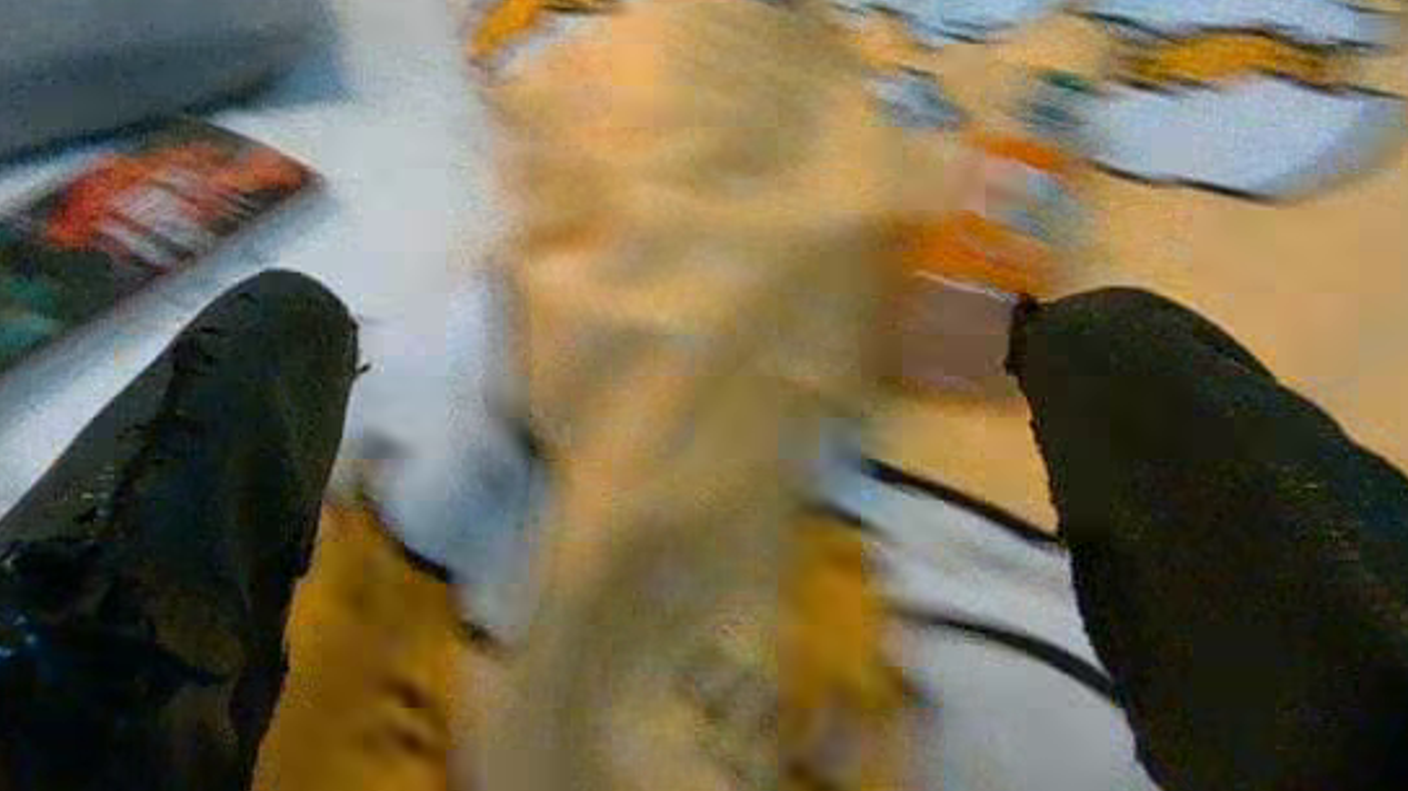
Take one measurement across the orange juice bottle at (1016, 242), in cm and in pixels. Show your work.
Physical size ≈ 3.7 cm
Edge pixels: (948, 210), (1060, 263)
Size in pixels = √((1060 − 948)² + (263 − 210)²) = 124 px
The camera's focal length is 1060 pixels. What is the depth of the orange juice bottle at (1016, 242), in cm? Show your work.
Depth = focal length × physical size ÷ size in pixels = 1060 × 3.7 ÷ 124 = 31.6 cm
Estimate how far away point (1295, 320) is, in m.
0.330
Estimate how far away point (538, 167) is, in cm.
32.8
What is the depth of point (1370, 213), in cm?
36.7
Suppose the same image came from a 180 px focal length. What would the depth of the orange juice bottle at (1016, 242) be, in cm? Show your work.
Depth = focal length × physical size ÷ size in pixels = 180 × 3.7 ÷ 124 = 5.4 cm
